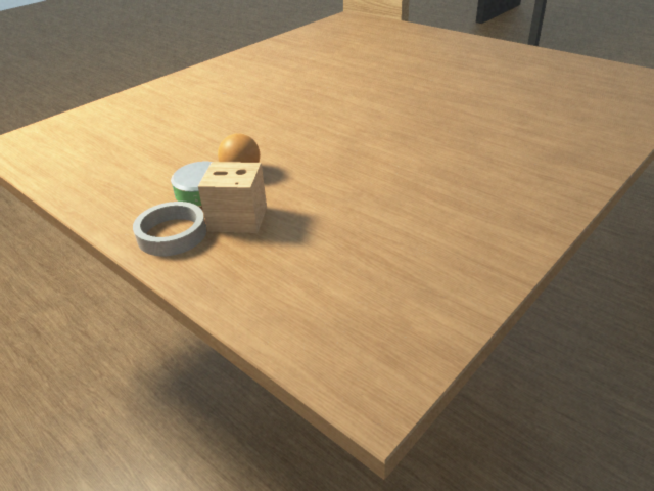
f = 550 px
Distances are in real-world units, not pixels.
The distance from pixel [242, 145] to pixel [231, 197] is 14.5 centimeters.
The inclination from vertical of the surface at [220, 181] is 89 deg.
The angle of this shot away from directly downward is 52 deg.
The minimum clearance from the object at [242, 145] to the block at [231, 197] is 6.2 centimeters.
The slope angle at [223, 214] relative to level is 90 deg.
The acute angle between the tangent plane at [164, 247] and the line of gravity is 1 deg.
